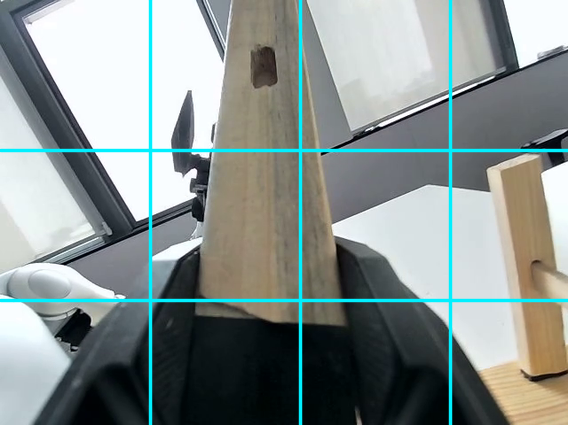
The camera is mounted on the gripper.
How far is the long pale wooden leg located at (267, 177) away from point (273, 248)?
26 mm
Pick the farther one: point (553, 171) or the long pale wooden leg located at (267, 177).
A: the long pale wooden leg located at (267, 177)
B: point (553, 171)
B
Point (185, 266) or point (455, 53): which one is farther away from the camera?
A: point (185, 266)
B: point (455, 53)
B
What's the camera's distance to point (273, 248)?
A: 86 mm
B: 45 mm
A
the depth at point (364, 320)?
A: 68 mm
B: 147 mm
A
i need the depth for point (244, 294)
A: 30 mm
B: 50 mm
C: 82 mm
C
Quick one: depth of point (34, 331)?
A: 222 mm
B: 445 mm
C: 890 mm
A
